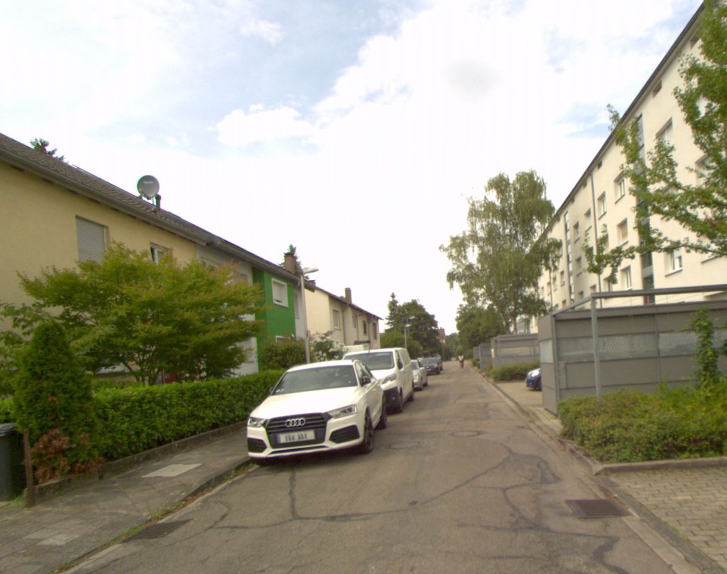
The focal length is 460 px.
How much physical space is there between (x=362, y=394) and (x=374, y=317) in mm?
40589

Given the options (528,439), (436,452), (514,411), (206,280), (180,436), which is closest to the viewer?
(436,452)

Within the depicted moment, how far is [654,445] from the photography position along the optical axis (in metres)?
4.83

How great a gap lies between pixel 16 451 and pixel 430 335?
73674mm

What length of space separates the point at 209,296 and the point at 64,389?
14.0 ft

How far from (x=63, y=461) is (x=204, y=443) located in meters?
3.09

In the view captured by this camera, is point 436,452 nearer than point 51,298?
Yes

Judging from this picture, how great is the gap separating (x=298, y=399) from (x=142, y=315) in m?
3.65

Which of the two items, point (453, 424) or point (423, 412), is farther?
point (423, 412)

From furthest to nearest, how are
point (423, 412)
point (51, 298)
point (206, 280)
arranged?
point (423, 412) > point (206, 280) > point (51, 298)

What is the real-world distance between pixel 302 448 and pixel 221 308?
6.01 meters

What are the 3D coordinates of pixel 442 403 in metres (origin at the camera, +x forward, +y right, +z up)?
(14.96, 2.71, -3.87)

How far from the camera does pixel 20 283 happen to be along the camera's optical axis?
32.3 ft

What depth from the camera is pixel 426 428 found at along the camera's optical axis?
32.9ft

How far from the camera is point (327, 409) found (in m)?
7.07

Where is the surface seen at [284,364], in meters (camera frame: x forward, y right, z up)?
(15.60, -2.35, -2.54)

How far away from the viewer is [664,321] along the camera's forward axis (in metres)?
8.70

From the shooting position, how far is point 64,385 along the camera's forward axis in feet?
22.0

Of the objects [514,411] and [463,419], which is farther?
[514,411]

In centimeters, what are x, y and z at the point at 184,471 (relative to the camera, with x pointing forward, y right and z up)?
(781, -276, -298)

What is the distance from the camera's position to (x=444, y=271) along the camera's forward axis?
128 feet

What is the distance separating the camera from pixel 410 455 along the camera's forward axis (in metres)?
7.42

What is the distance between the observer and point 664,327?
8696mm
